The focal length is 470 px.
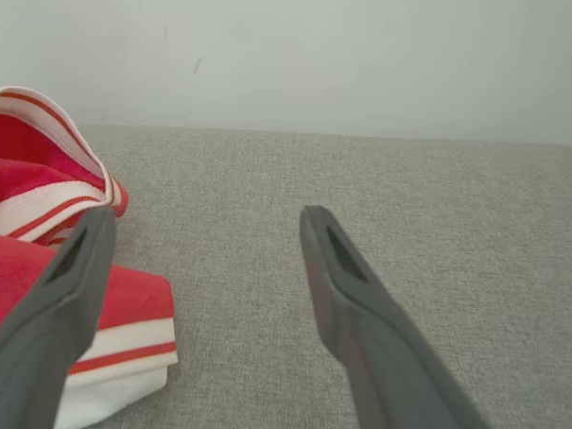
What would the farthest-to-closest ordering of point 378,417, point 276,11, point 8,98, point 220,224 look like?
1. point 276,11
2. point 220,224
3. point 8,98
4. point 378,417

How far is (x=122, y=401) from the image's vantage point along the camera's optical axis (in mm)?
162

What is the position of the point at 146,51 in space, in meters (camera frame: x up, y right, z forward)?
(0.171, -0.146, 0.463)

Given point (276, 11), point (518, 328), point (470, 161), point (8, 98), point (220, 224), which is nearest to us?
point (8, 98)

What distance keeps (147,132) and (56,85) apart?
0.713ft

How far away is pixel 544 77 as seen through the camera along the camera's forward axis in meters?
0.48

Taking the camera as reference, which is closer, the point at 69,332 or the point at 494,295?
the point at 69,332

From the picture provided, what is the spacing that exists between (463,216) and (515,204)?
4.1 cm

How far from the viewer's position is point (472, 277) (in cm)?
24.3

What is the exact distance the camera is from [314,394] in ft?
0.61

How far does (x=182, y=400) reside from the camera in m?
0.18

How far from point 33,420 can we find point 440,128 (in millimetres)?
505

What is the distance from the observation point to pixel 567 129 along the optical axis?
510mm

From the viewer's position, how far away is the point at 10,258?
0.456 ft

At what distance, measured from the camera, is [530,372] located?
204mm

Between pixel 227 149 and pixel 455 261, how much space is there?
165 millimetres

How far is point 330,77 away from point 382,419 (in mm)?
442

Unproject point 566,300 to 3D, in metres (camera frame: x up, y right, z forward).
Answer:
(-0.039, 0.129, 0.237)

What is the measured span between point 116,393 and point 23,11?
44.2cm

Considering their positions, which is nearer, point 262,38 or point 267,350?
point 267,350

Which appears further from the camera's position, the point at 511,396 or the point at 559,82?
the point at 559,82

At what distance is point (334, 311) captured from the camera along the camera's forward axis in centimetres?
8.9

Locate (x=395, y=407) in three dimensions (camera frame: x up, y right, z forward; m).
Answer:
(-0.027, 0.015, 0.071)
